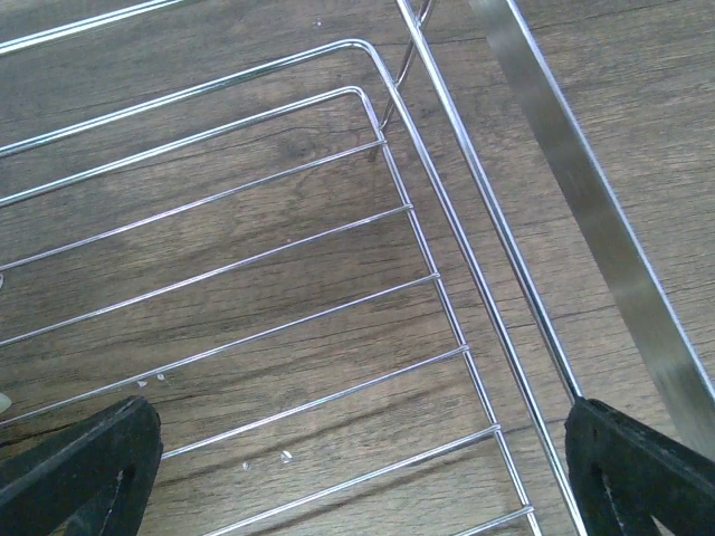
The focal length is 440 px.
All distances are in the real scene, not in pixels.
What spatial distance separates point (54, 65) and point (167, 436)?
0.640 feet

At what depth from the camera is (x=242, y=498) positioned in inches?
6.98

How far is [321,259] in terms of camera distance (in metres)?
0.198

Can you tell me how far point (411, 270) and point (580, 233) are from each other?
7.9 cm

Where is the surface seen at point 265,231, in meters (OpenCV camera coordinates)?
(-0.042, -0.017, 0.201)

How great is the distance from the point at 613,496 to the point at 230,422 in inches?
5.76

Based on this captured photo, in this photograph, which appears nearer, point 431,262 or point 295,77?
point 431,262

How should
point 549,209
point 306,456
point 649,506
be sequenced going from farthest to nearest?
point 549,209 → point 306,456 → point 649,506

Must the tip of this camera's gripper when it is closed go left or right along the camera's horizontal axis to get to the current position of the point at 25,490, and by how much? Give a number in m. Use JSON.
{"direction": "left", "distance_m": 0.047}

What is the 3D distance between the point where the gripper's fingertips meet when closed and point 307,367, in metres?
0.096

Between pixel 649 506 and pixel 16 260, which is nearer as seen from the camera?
pixel 649 506

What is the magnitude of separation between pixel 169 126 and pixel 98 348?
110mm

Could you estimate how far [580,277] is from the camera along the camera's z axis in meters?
0.194

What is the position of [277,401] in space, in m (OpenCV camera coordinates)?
(-0.033, 0.057, 0.185)

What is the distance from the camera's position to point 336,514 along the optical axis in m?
0.175

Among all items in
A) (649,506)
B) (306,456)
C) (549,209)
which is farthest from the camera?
(549,209)

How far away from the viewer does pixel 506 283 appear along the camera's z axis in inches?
7.65

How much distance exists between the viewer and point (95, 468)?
0.240 feet

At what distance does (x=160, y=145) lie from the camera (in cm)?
21.2

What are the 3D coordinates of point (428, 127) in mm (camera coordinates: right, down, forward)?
(35, -68, 211)

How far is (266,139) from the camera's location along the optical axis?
8.32 inches

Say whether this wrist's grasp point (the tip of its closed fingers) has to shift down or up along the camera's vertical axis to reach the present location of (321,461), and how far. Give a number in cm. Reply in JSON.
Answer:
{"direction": "down", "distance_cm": 4.6}

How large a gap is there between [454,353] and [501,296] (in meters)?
0.033

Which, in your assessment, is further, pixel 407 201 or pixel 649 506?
pixel 407 201

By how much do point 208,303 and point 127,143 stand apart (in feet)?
0.299

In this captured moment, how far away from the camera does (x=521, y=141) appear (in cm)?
20.9

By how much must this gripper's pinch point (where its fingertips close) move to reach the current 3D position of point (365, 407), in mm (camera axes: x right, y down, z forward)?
(3, 24, 89)
